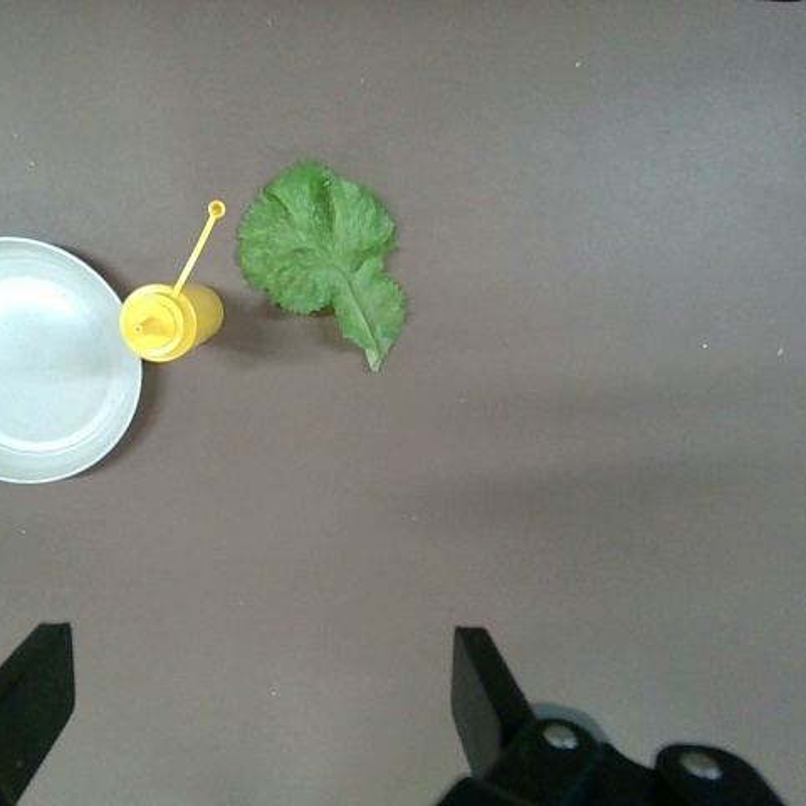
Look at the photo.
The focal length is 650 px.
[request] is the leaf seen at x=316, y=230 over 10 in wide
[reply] No.
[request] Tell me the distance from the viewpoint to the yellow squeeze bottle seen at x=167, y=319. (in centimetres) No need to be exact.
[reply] 39 cm.
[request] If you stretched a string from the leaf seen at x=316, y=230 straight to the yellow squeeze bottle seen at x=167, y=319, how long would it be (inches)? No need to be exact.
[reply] 7 in.
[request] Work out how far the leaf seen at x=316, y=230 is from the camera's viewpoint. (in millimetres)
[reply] 506 mm.
